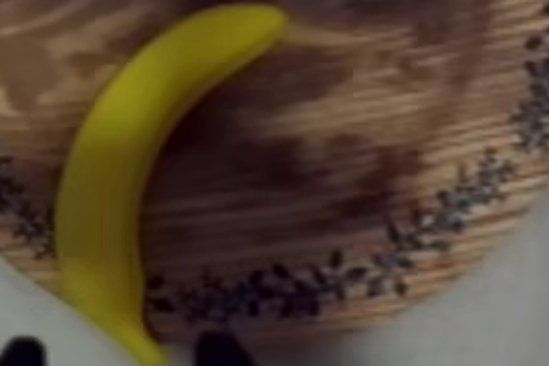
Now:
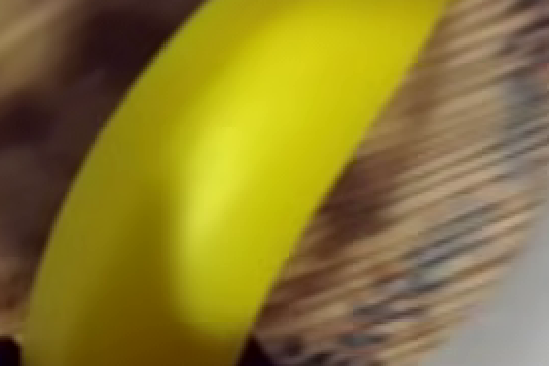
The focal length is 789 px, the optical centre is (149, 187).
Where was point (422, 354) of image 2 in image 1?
[443, 285]
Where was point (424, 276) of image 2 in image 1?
[448, 215]
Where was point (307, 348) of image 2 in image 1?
[346, 263]
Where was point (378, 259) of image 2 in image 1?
[413, 195]
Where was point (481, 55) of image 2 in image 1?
[515, 42]
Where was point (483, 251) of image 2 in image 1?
[500, 203]
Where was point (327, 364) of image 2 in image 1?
[361, 280]
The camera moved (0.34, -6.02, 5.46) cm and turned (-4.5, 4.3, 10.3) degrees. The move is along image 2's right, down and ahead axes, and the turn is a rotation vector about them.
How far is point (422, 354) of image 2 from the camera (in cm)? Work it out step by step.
In image 1: (443, 285)
Lens distortion: too large to triangulate
Depth ≈ 25.1 cm
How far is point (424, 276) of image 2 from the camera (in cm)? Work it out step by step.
In image 1: (448, 215)
Lens distortion: too large to triangulate
Depth ≈ 24.6 cm
